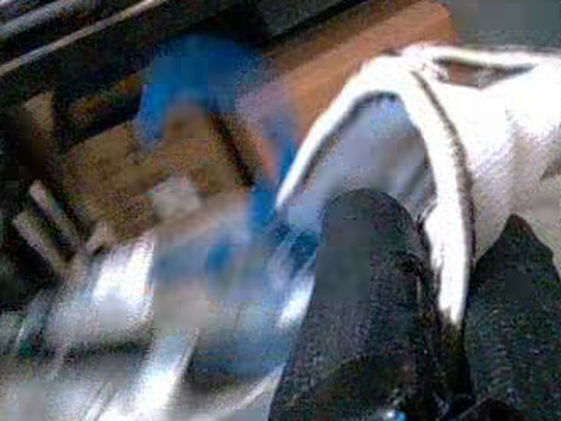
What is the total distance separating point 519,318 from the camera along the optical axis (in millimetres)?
64

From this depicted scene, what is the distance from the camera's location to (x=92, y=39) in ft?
3.39

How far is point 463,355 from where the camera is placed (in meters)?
0.07

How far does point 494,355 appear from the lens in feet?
0.21
